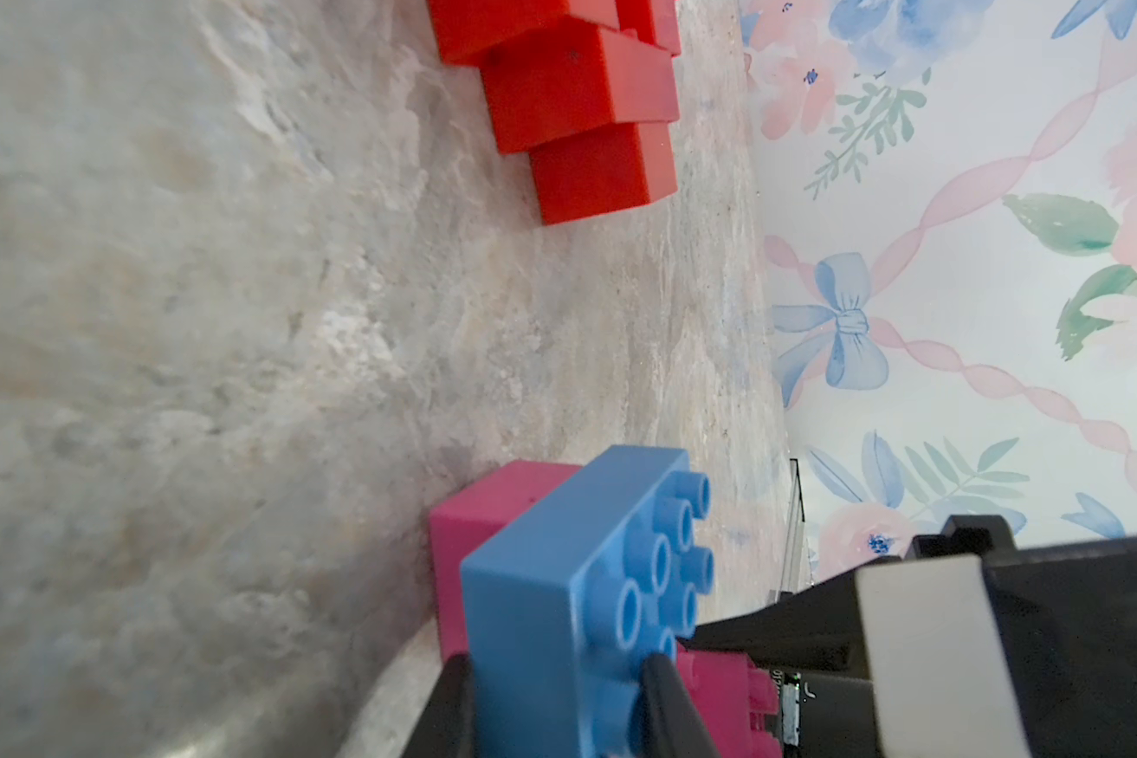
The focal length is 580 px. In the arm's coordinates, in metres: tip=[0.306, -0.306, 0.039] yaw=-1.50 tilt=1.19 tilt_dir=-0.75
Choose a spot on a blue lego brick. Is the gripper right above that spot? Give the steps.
Blue lego brick: pixel (584, 584)
Spot straight below the gripper: (424, 652)
Offset right in the picture ≈ -0.013 m (as if seen from straight overhead; perspective puts the point's pixel right of the landing spot)
Offset up in the picture ≈ 0.016 m
Picture right, in the arm's axes = (cos(yaw), sin(yaw)) = (cos(-1.50), sin(-1.50)) = (0.071, -0.997)
Picture up, in the arm's axes = (-sin(yaw), cos(yaw)) = (0.997, 0.071)
Move = offset right * picture right + offset up * picture up = -0.013 * (0.071, -0.997) + 0.016 * (0.997, 0.071) = (0.015, 0.014) m
New position = tip + move = (0.306, -0.306) + (0.015, 0.014) = (0.321, -0.292) m
Distance to move = sqrt(0.015^2 + 0.014^2) = 0.021 m
Lined up (within 0.02 m)? 0.021 >= 0.02, so no
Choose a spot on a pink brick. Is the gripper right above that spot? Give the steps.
Pink brick: pixel (510, 490)
Spot straight below the gripper: (424, 652)
Offset right in the picture ≈ 0.012 m
Offset up in the picture ≈ 0.027 m
Picture right, in the arm's axes = (cos(yaw), sin(yaw)) = (cos(-1.50), sin(-1.50)) = (0.071, -0.997)
Picture up, in the arm's axes = (-sin(yaw), cos(yaw)) = (0.997, 0.071)
Move = offset right * picture right + offset up * picture up = 0.012 * (0.071, -0.997) + 0.027 * (0.997, 0.071) = (0.028, -0.010) m
New position = tip + move = (0.306, -0.306) + (0.028, -0.010) = (0.334, -0.316) m
Distance to move = sqrt(0.028^2 + (-0.010)^2) = 0.030 m
Lined up (within 0.02 m)? 0.030 >= 0.02, so no
